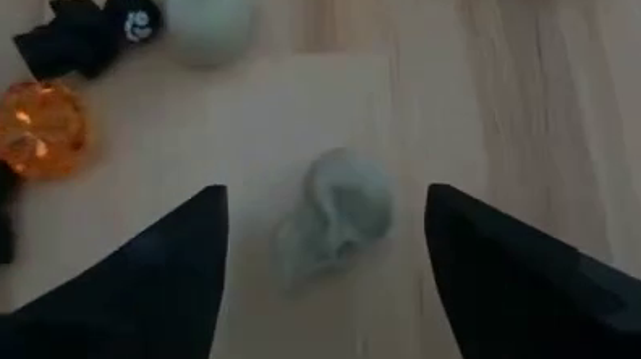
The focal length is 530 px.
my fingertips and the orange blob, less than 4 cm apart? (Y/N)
N.
